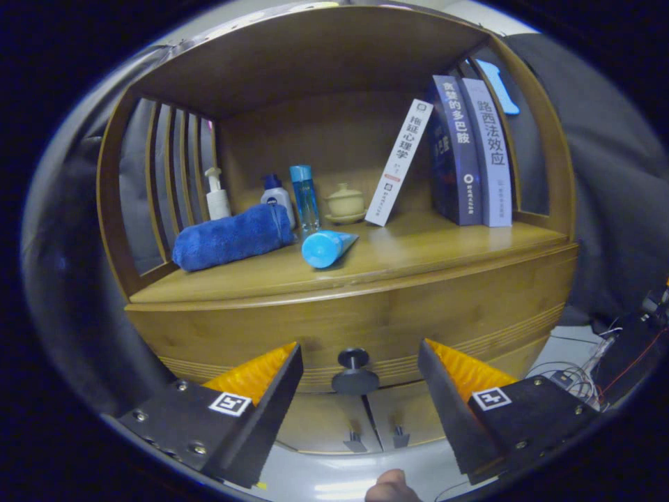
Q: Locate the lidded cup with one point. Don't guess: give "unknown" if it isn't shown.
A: <345, 203>
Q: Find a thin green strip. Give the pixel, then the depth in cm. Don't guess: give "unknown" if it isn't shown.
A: unknown
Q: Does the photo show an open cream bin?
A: no
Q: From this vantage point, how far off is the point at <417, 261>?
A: about 17.9 cm
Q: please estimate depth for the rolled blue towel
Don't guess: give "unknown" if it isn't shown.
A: about 26.9 cm
